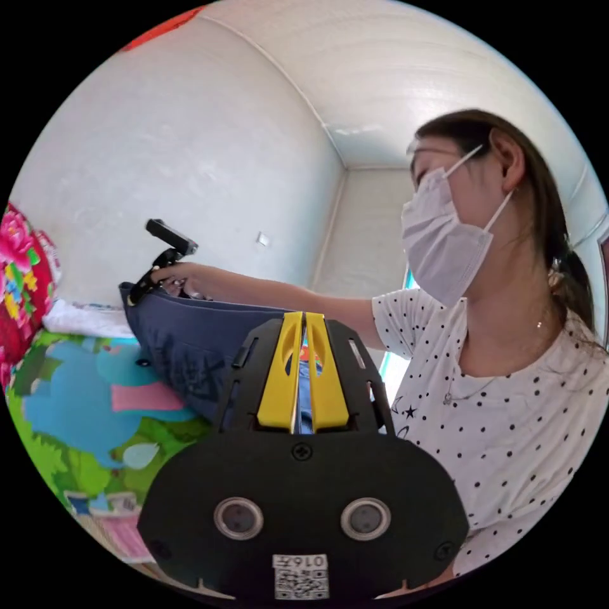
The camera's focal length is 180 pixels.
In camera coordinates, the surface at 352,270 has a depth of 236 centimeters.
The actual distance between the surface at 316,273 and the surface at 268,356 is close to 255 centimeters.
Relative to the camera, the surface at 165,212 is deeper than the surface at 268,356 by 71 centimeters.
